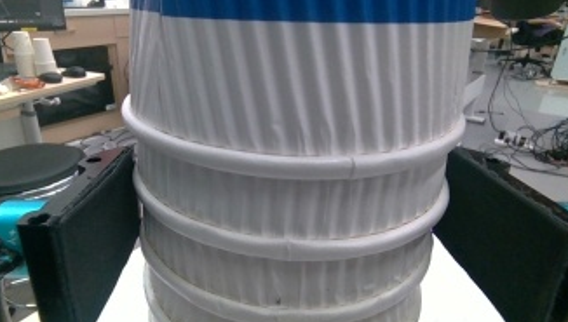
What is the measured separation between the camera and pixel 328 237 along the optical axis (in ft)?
0.221

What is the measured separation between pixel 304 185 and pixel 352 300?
0.027m

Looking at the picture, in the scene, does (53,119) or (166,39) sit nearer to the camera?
(166,39)

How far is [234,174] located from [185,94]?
0.61 inches

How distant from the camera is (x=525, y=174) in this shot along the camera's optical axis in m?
2.363

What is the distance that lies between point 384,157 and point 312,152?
12 mm

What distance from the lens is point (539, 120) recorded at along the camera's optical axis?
10.443 ft

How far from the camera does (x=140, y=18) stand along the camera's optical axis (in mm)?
64

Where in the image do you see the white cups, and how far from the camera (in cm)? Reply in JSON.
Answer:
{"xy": [290, 242], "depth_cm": 6.5}

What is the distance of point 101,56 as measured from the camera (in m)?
2.470

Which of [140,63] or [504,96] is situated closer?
[140,63]

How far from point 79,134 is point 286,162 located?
109.45 inches

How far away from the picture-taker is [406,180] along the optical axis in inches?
2.76

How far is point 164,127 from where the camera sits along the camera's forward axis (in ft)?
0.217

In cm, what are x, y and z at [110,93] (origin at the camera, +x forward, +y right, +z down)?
(261.8, -124.5, -48.7)

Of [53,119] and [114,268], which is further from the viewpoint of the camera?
[53,119]

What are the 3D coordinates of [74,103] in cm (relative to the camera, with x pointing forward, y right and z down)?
(240.0, -139.5, -38.2)

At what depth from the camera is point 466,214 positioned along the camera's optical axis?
0.091m
